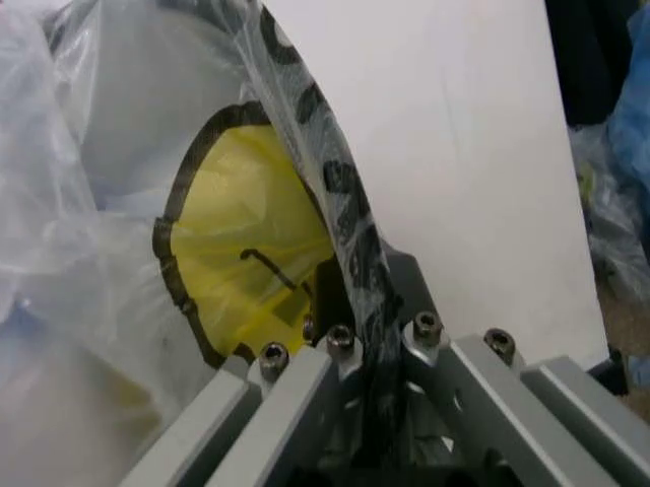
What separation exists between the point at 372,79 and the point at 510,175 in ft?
0.621

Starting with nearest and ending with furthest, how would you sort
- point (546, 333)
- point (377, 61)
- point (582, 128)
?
1. point (377, 61)
2. point (546, 333)
3. point (582, 128)

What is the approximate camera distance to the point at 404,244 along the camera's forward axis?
0.405 metres

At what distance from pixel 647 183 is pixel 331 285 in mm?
653

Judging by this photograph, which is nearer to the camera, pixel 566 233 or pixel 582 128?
pixel 566 233

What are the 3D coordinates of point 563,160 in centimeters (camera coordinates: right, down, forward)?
(29.1, -7.7, 39.3)

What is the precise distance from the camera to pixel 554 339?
1.491 feet

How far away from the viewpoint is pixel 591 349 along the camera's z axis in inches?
18.27

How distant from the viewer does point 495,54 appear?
1.175 ft

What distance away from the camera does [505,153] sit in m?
0.386

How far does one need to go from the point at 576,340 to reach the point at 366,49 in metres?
0.417

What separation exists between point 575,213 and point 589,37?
313 millimetres

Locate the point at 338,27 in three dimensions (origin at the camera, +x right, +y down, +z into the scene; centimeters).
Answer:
(1.7, -17.1, 34.2)

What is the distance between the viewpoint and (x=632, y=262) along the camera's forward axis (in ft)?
1.767

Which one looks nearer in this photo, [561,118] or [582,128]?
[561,118]

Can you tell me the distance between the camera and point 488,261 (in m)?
0.418

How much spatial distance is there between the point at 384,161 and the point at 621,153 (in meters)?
0.463

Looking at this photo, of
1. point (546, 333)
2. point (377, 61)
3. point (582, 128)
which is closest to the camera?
point (377, 61)

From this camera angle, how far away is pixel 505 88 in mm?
368

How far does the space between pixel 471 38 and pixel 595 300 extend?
0.323 m

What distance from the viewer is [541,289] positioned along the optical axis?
0.434m

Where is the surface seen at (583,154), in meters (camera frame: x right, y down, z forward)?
(0.470, -0.124, 0.586)
